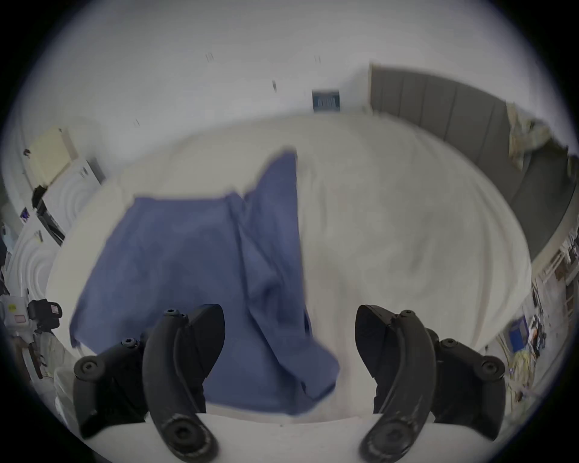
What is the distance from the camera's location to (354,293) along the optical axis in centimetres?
22.3

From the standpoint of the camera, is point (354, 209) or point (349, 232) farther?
point (354, 209)

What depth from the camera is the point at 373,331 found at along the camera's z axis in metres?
0.08

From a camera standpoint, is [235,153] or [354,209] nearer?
[354,209]

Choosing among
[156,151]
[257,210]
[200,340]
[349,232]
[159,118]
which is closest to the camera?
[200,340]

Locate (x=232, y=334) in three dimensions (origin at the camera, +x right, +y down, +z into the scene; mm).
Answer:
(-77, 139, 197)

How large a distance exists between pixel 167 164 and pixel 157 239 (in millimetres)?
578

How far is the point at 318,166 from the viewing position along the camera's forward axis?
44.6 cm

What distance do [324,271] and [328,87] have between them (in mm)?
1110

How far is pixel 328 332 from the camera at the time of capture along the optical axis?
0.635ft

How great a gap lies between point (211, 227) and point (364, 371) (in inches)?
13.80

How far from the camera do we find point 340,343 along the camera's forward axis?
0.18 m

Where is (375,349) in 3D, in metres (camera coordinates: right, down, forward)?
(0.045, 0.062, 0.069)

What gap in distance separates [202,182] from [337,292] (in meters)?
0.47

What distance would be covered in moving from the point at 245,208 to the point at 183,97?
103.6cm

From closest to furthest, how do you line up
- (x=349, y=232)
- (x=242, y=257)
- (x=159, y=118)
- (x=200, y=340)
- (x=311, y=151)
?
1. (x=200, y=340)
2. (x=242, y=257)
3. (x=349, y=232)
4. (x=311, y=151)
5. (x=159, y=118)

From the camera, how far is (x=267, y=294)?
22.7cm

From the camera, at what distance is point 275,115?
0.91 metres

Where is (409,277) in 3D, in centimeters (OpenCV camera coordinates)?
(18.8, 7.1, 22.2)

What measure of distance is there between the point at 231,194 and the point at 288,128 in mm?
576

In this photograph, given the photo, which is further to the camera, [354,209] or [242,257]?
[354,209]

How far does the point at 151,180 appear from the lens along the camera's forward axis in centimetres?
56.4

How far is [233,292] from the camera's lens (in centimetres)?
23.7
